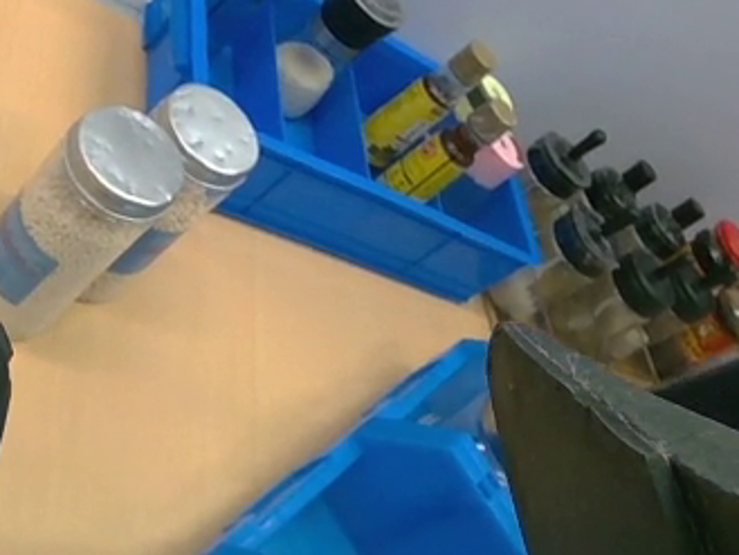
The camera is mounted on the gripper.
### Is pixel x=625, y=32 in front of pixel x=724, y=344, as seen from the camera? True or false?
True

### How far is the table at x=243, y=353 from me, looking through this camera (millimeters)? Tell me briefly.
It's 591 millimeters away.

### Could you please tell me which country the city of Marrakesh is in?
Marrakesh is in Morocco.

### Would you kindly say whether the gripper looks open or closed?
It looks open

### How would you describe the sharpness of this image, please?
Somewhat soft and blurry

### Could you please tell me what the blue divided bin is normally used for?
Storing and sorting small items

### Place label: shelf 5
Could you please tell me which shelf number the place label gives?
The place label gives shelf number 5.

### Depth to pixel x=138, y=553, please. [millimeters] Tell me briefly.
Roughly 469 millimeters.

### Next, the distance between pixel x=351, y=10 and the table at x=243, y=353. [millimeters] Tell me briefly.
Looks like 274 millimeters.

